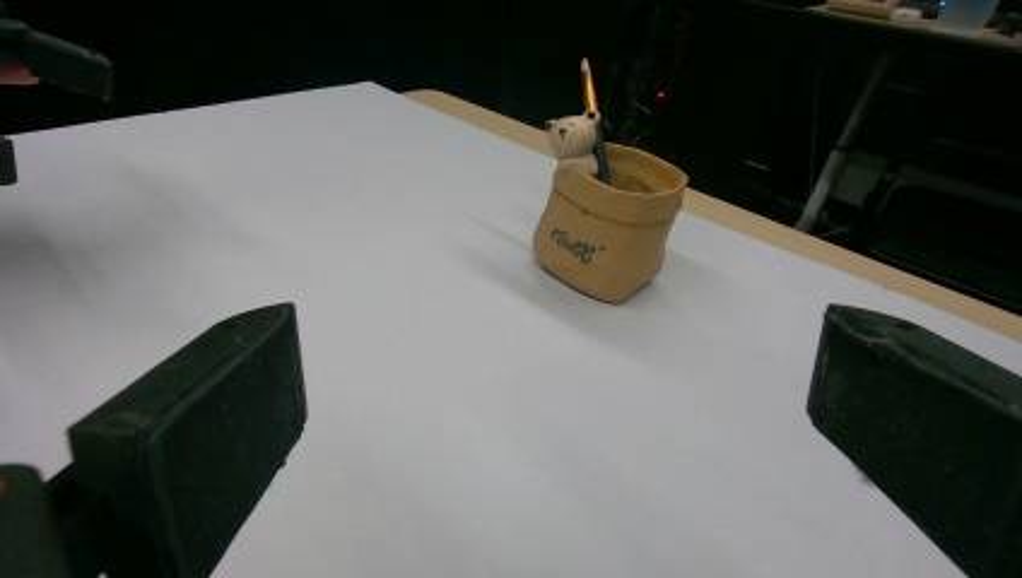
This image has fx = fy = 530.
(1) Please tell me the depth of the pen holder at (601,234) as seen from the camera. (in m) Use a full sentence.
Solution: The estimated depth of the pen holder at (601,234) from the camera is 0.304 m.
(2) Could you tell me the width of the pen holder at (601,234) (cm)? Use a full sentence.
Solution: The span of the pen holder at (601,234) from edge to edge is 7.6 cm.
